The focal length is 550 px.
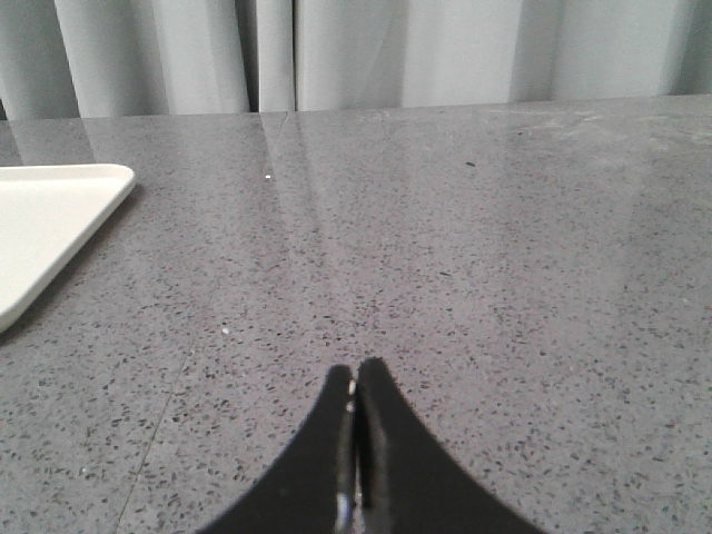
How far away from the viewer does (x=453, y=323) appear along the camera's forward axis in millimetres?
257

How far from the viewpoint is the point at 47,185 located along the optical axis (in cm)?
42.1

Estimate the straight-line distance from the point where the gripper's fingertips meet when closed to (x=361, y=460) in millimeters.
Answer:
24

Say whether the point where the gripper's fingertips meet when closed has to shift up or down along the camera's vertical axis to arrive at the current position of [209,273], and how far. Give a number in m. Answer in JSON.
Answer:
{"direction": "up", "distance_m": 0.021}

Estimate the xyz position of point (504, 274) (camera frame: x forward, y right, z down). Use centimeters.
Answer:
(29.4, 8.1, 1.1)

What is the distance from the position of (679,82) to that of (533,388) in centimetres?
57.1

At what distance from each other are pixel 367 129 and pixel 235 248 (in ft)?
0.838

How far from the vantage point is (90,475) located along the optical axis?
0.622ft

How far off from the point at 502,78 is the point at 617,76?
0.449ft

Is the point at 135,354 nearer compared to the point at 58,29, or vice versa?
the point at 135,354

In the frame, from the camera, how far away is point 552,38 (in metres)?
0.614

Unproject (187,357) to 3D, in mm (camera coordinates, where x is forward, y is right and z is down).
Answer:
(242, -73, 46)

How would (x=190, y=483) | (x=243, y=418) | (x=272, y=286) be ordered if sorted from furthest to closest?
1. (x=272, y=286)
2. (x=243, y=418)
3. (x=190, y=483)

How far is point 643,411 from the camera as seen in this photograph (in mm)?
206

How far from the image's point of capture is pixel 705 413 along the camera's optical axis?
0.204 meters

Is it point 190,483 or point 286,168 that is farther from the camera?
point 286,168

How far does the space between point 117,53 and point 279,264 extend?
0.420 m

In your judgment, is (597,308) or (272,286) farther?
(272,286)

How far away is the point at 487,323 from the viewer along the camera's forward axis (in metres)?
0.256

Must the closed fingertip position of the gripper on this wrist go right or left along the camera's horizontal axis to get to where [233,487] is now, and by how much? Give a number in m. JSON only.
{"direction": "left", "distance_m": 0.043}

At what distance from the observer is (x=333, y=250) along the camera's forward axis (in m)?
0.324

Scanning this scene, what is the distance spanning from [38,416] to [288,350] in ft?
0.328

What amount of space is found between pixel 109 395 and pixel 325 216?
0.601 feet

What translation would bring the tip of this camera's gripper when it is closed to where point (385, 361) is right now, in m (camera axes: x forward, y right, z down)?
(0.118, 0.011, 0.014)

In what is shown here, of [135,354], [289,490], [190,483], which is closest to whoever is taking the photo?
[289,490]

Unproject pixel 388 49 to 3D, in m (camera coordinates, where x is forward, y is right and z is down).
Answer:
(0.617, 0.041, -0.230)

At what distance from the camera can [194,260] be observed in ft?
1.044
